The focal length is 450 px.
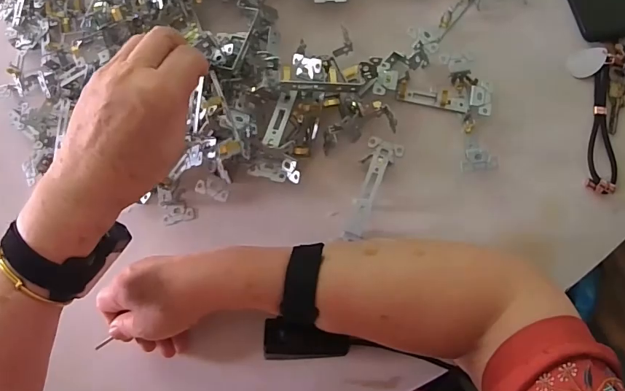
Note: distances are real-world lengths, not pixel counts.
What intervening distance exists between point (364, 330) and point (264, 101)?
0.689 feet

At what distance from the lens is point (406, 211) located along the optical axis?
1.260ft

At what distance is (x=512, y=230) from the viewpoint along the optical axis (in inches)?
14.30

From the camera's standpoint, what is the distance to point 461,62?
37.2cm

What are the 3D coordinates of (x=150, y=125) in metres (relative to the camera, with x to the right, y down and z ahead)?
(-0.097, -0.042, 0.257)

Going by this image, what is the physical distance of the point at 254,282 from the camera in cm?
32.0

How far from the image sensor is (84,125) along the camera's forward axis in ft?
0.841

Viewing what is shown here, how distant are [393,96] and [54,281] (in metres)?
0.315

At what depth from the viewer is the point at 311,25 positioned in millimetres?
412

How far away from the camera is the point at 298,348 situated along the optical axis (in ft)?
1.155

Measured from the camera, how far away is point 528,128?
0.376m

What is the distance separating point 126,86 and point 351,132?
209 mm

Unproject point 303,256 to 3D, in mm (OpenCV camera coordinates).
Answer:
(-6, 44, 329)

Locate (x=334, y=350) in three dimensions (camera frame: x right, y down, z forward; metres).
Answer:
(0.022, 0.126, 0.355)

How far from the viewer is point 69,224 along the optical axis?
24.8 centimetres

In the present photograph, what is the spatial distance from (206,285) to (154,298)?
45 mm
